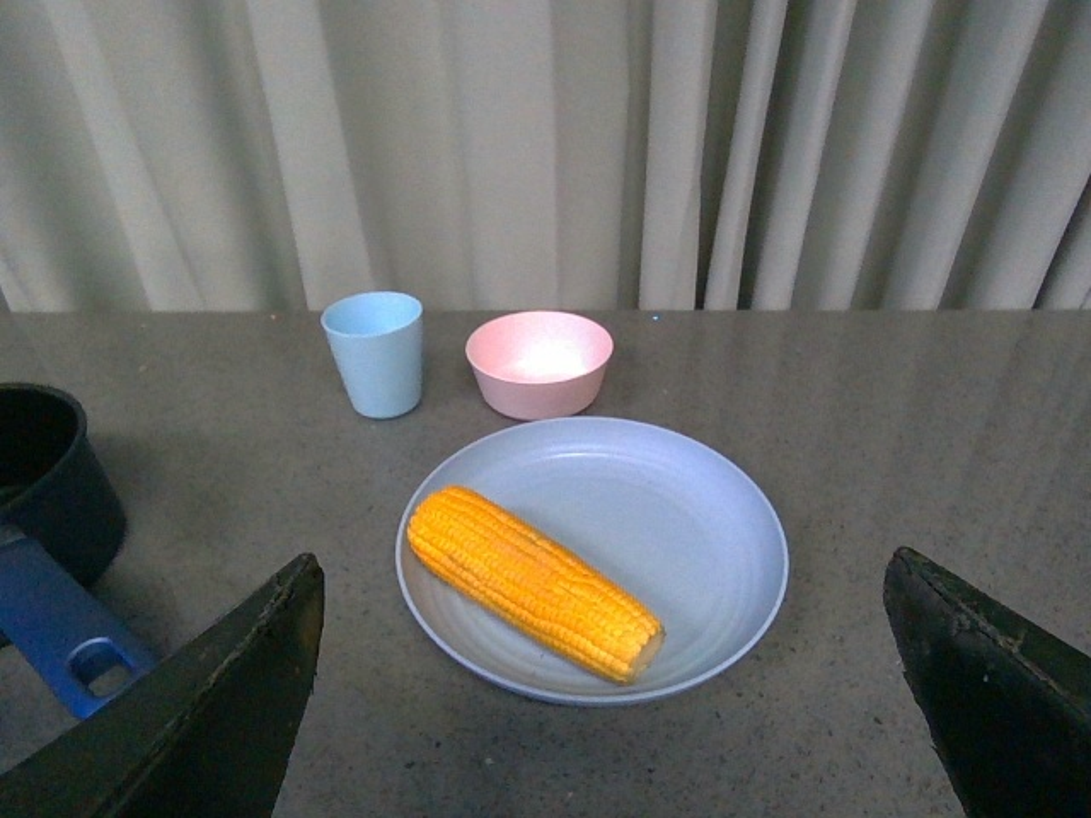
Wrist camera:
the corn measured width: 47 mm
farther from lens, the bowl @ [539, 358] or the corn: the bowl
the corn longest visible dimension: 157 mm
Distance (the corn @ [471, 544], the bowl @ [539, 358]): 270 mm
